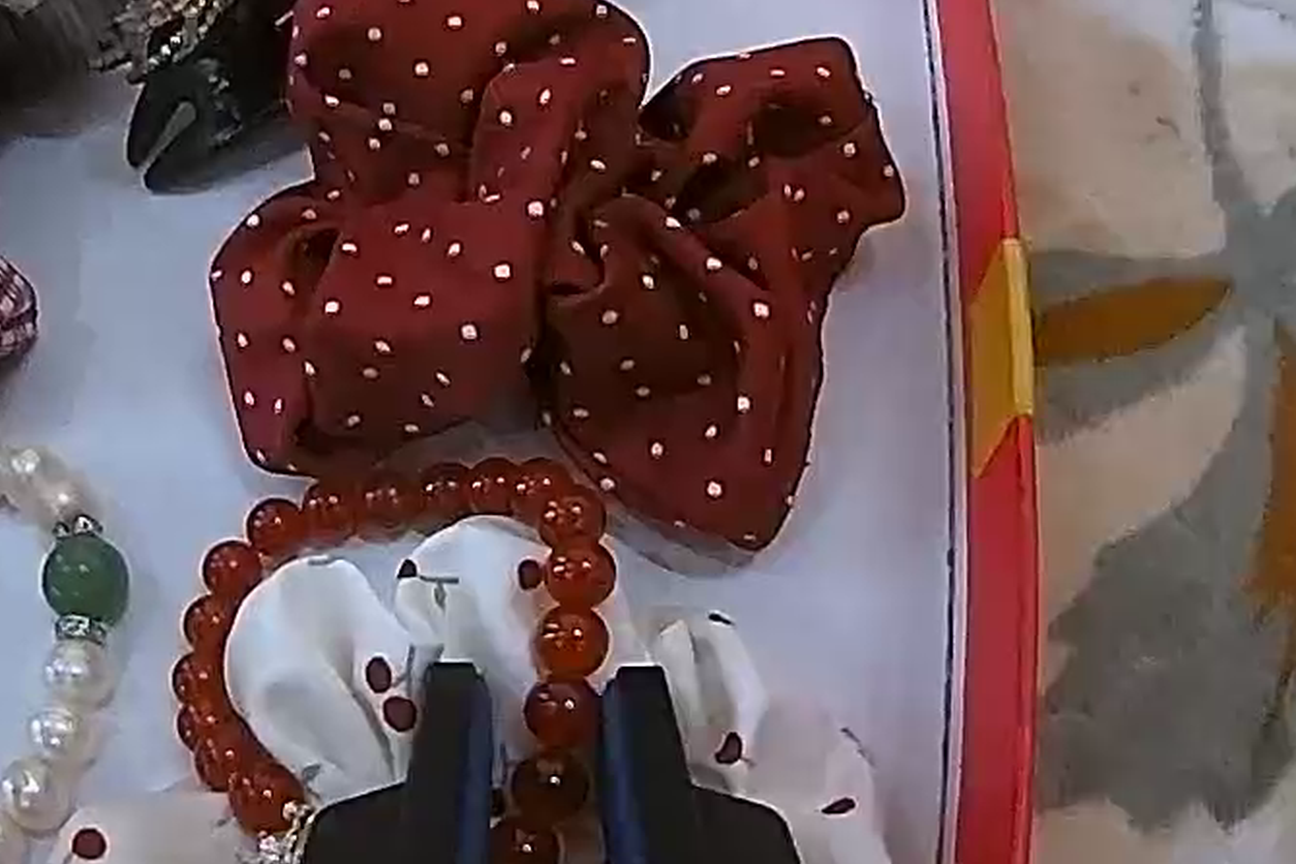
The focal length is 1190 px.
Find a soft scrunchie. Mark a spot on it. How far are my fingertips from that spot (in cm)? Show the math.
Where the fingertips would meet: at (542, 721), depth ~ 12.9 cm
Soft scrunchie: at (504, 231), depth ~ 13.2 cm
Ahead = object depth - fingertip depth = 13.2 - 12.9 = 0.3 cm
Right of the fingertips ~ -0.4 cm
Down from the fingertips ~ -5.5 cm
Total distance = sqrt(ahead**2 + right**2 + down**2) = sqrt(0.3**2 + (-0.4)**2 + (-5.5)**2) = 5.5 cm
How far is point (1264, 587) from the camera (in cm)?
13.5
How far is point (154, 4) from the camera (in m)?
0.183
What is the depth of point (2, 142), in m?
0.214
